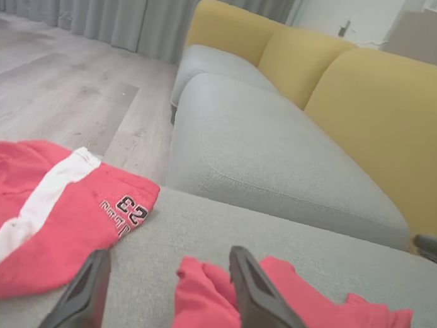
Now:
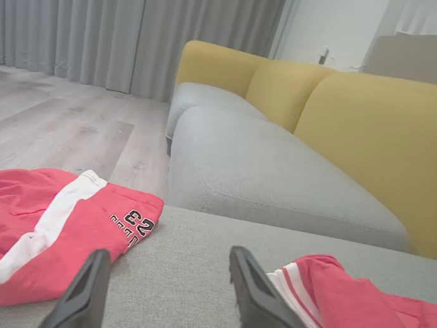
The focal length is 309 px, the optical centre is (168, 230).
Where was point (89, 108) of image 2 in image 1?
[93, 66]
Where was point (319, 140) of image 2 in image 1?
[330, 120]
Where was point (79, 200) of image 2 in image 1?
[68, 183]
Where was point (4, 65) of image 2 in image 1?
[4, 13]
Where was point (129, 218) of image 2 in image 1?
[121, 205]
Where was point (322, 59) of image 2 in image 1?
[342, 31]
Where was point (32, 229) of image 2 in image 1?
[17, 214]
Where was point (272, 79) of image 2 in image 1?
[287, 49]
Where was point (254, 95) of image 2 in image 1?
[266, 65]
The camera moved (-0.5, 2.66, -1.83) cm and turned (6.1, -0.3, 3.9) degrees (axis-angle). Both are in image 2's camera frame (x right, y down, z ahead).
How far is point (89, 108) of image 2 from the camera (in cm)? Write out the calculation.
Same point in image 1: (93, 66)
Lens distortion: small
With the camera's turn undone = (93, 66) rotated by (-6.1, 0.3, -3.9) degrees = (89, 111)
Shift in y = 111 − 108 = 3 px, too small to triangulate
Depth by eye ≈ 252.9 cm
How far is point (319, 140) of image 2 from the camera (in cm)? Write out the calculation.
Same point in image 1: (330, 120)
Lens distortion: small
With the camera's turn undone = (330, 120) rotated by (-6.1, 0.3, -3.9) degrees = (320, 145)
Shift in y = 145 − 140 = 5 px, too small to triangulate
Depth by eye ≈ 135.8 cm
